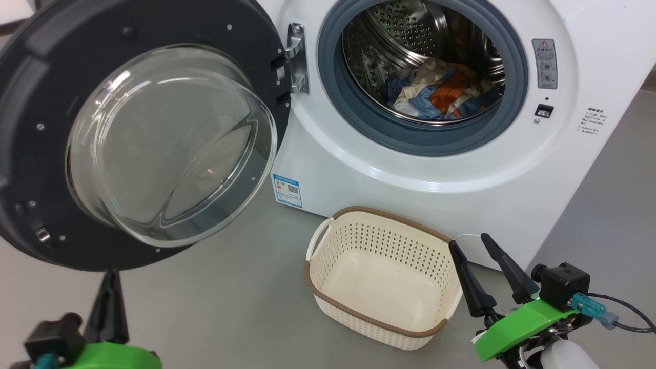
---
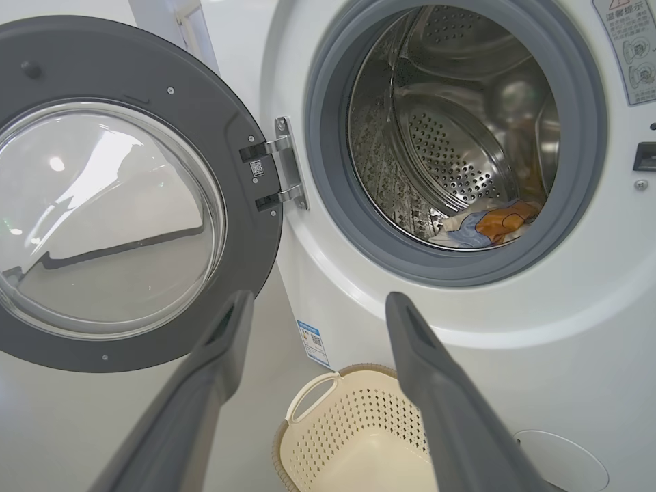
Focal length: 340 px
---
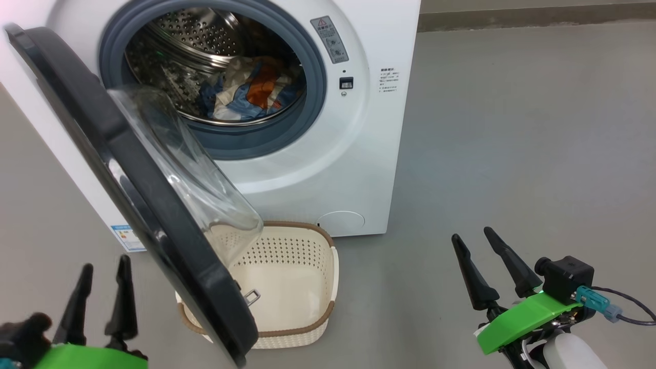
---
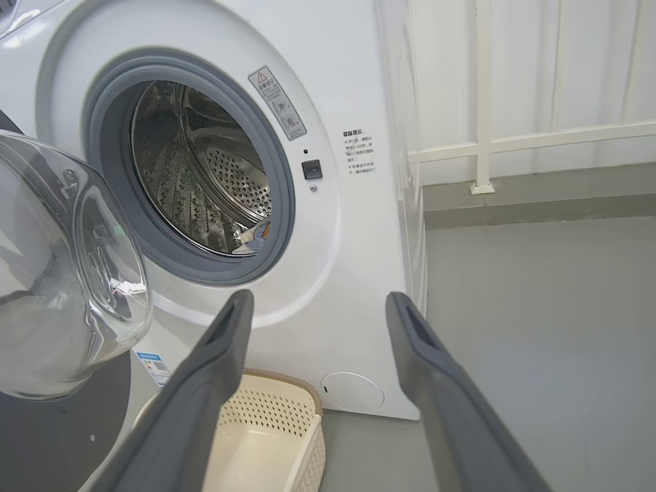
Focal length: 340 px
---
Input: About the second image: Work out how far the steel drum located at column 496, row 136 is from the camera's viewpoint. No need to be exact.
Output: 0.58 meters
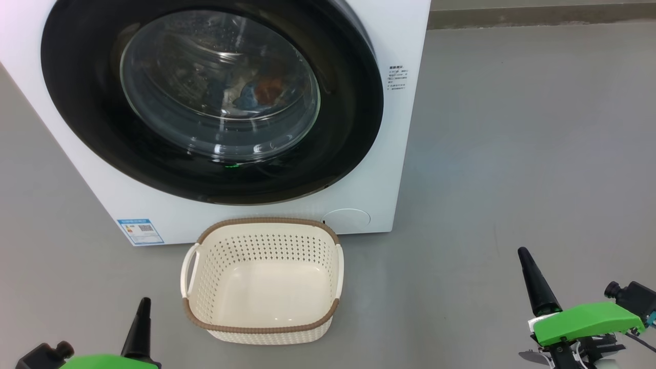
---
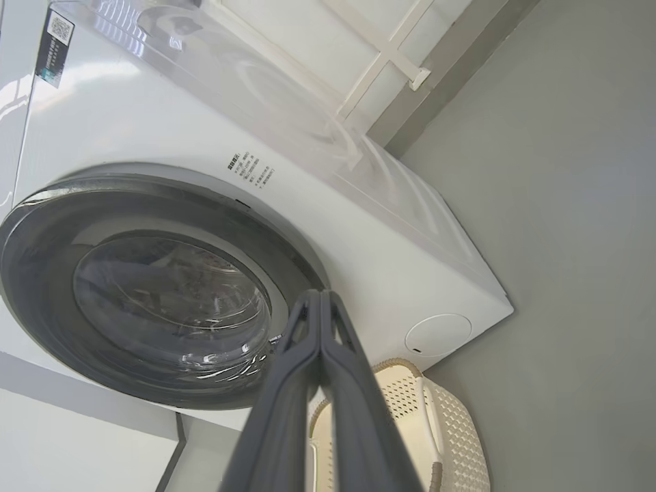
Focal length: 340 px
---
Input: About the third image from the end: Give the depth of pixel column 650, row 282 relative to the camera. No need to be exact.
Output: 0.73 meters
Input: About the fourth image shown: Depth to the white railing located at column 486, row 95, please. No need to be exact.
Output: 0.94 meters
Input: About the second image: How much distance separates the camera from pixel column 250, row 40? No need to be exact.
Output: 0.40 meters
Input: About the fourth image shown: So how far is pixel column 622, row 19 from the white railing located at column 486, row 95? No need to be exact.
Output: 0.35 meters
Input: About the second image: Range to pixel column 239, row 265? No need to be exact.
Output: 0.48 meters
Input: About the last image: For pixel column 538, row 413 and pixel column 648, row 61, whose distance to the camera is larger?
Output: pixel column 648, row 61
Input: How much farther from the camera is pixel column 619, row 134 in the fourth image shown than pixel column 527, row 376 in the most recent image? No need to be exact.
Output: 0.47 meters
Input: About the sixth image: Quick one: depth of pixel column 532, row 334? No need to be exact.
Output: 0.49 meters
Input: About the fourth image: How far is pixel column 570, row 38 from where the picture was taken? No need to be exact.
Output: 0.86 meters
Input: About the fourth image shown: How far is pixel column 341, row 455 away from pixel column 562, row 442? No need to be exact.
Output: 0.32 meters
